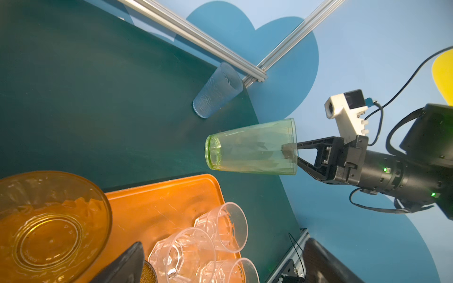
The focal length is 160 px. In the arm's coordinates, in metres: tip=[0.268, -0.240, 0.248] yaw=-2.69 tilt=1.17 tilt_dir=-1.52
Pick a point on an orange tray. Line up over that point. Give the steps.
Orange tray: at (154, 209)
Where the gripper would land: (118, 256)
Gap right in the picture ≈ 0.039 m
Gap up in the picture ≈ 0.071 m
Picture right, in the arm's axes = (cos(yaw), sin(yaw)) = (cos(-2.69), sin(-2.69)) = (-0.900, -0.436)
Picture up, in the arm's axes = (-sin(yaw), cos(yaw)) = (0.436, -0.900)
Move = gap right × picture right + gap up × picture up = 0.039 × (-0.900, -0.436) + 0.071 × (0.436, -0.900) = (-0.004, -0.081) m
New position = tip + move = (0.268, -0.240) + (-0.004, -0.081) = (0.264, -0.321) m
Length of the move = √((-0.004)² + (-0.081)²) = 0.081 m
Lined up before the move (within 0.02 m)? 0.081 ≥ 0.02, so no
